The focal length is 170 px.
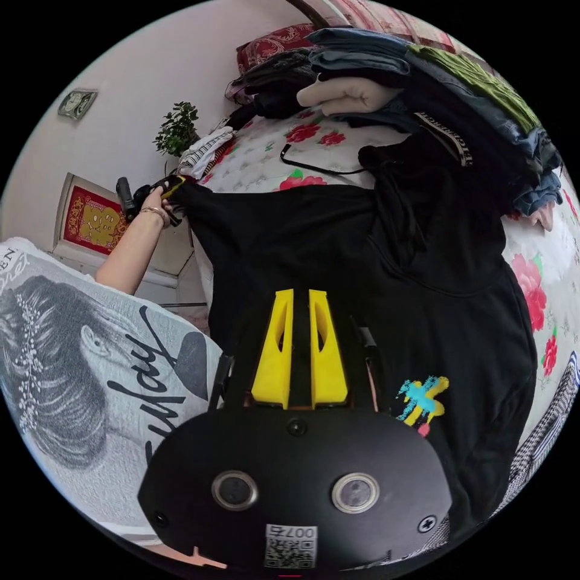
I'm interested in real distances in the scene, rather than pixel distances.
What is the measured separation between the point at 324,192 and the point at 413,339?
34.0 cm

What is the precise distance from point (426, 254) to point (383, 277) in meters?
0.088

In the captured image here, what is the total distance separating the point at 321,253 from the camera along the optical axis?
29.9 centimetres

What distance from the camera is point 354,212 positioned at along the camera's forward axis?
0.291m

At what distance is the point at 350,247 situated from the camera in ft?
0.894

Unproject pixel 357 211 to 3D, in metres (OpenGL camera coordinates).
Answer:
(0.134, 0.160, -0.289)

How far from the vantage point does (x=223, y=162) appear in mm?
746

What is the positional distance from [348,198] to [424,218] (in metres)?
0.154

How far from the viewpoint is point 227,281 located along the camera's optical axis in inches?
16.04

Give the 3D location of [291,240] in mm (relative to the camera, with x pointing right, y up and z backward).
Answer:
(8, 113, -344)

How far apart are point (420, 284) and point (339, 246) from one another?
0.150 metres

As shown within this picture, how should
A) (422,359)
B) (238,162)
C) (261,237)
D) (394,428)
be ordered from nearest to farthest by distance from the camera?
1. (394,428)
2. (422,359)
3. (261,237)
4. (238,162)

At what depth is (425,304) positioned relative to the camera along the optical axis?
0.699 feet

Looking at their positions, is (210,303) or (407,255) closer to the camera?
(407,255)

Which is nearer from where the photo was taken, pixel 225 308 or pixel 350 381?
pixel 350 381

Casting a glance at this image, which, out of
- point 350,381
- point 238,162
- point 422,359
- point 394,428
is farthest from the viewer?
point 238,162

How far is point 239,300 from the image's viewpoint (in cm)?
37.6

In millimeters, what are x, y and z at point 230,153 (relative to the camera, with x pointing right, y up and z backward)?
(-324, 802, -737)

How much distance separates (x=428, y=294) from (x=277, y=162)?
0.613 m

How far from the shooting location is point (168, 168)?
3.771ft

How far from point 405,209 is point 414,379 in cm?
27.5

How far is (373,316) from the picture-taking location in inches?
9.67

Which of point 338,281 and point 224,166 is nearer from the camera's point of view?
point 338,281
